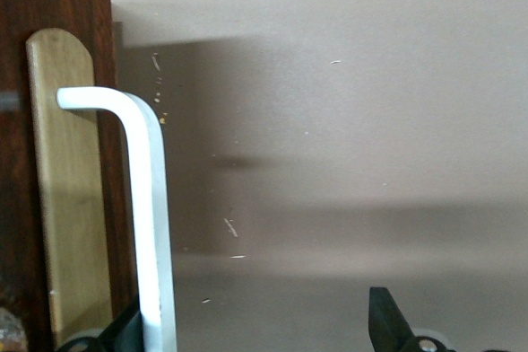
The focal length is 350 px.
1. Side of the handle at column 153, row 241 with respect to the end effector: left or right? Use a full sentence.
To line up with the handle at column 153, row 241, the gripper must shift left.
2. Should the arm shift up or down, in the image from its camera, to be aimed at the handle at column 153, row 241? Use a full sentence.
Per the wrist feed, pointing the jaws at the handle at column 153, row 241 needs a move up.
